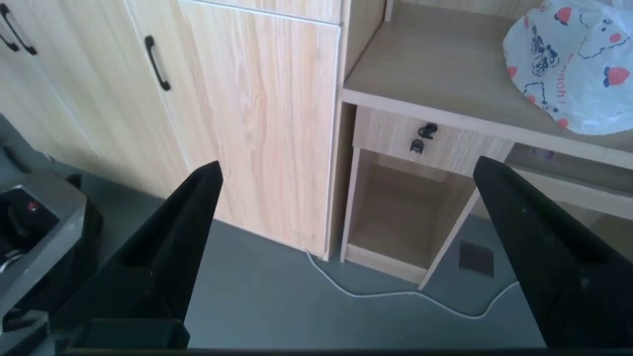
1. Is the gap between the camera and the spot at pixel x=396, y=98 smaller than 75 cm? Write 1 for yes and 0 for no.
1
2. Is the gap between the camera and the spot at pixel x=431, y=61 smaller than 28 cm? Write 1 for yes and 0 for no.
0
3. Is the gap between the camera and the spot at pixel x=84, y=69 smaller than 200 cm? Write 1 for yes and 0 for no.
1
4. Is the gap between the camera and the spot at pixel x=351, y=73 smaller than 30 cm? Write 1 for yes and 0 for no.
0
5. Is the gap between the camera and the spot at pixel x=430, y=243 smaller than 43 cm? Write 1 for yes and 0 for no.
0
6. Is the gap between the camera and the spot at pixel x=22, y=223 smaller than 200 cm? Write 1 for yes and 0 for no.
1
